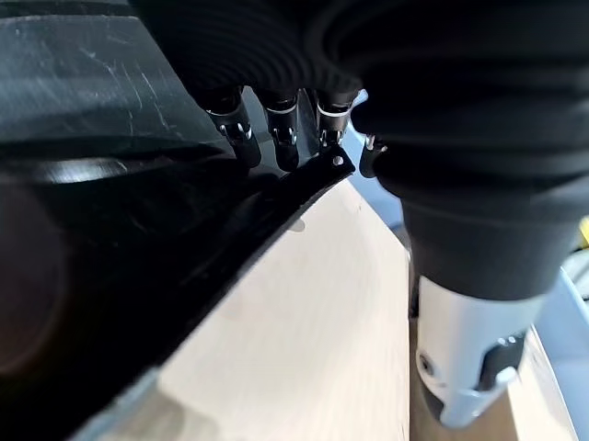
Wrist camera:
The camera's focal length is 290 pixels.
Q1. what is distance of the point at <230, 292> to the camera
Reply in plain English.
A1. Relative to the camera, the point at <230, 292> sits at a depth of 10.4 cm.

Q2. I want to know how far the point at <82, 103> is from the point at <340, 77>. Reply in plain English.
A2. The distance from the point at <82, 103> to the point at <340, 77> is 9.9 cm.

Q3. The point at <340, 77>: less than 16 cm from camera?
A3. yes

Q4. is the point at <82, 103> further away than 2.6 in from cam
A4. yes

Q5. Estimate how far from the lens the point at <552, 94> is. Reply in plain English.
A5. Along the camera's viewing axis, the point at <552, 94> is 4.0 cm out.

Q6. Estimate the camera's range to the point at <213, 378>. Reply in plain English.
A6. The point at <213, 378> has a depth from the camera of 9.0 cm.

